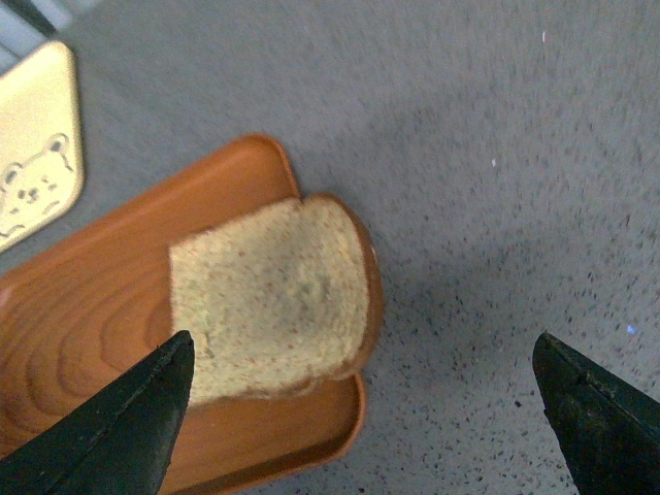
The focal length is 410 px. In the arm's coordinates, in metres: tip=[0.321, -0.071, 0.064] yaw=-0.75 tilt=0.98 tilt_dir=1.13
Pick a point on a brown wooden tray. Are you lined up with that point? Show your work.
Brown wooden tray: pixel (86, 306)
Spot straight below the gripper: (447, 386)
Error right in the image ≈ -0.274 m
Error up in the image ≈ 0.063 m
Image right, in the arm's axes = (cos(yaw), sin(yaw)) = (cos(-0.75), sin(-0.75)) = (0.732, -0.682)
Image up, in the arm's axes = (-sin(yaw), cos(yaw)) = (0.682, 0.732)
Move = error right * image right + error up * image up = -0.274 * (0.732, -0.682) + 0.063 * (0.682, 0.732) = (-0.158, 0.233) m
Goal = tip + move = (0.321, -0.071) + (-0.158, 0.233) = (0.163, 0.162) m
Distance to move = sqrt((-0.158)^2 + 0.233^2) = 0.282 m
Lined up (within 0.02 m)? 0.282 >= 0.02, so no
